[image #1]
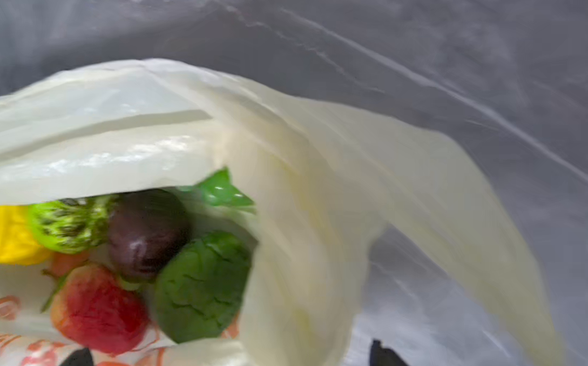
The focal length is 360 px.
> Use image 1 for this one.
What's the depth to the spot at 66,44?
I'd say 32.5 centimetres.
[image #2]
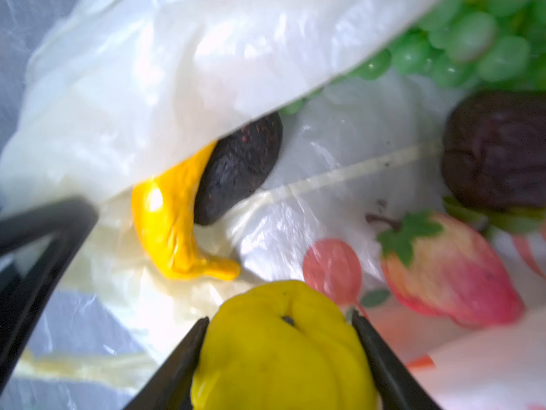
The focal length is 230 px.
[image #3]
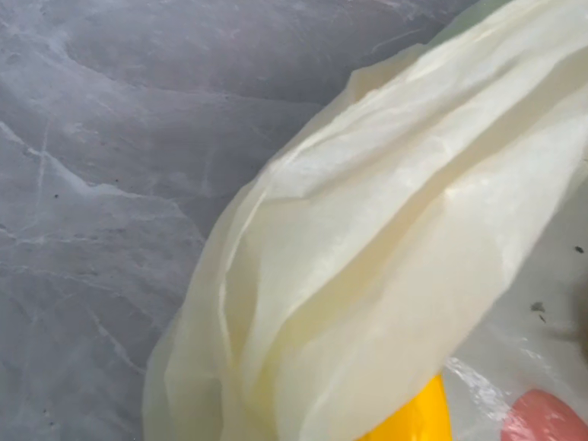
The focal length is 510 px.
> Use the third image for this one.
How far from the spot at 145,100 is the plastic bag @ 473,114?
About 17.3 centimetres apart.
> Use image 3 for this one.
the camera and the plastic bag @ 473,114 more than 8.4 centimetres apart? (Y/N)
Y
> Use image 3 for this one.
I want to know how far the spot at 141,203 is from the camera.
21.8 centimetres or so.
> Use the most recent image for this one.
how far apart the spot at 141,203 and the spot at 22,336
Estimated: 6.3 centimetres.
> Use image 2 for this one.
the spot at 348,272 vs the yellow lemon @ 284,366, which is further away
The spot at 348,272 is farther.
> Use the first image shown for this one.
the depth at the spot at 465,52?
Maybe 25.3 centimetres.
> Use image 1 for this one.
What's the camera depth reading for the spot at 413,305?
Roughly 23.7 centimetres from the viewpoint.
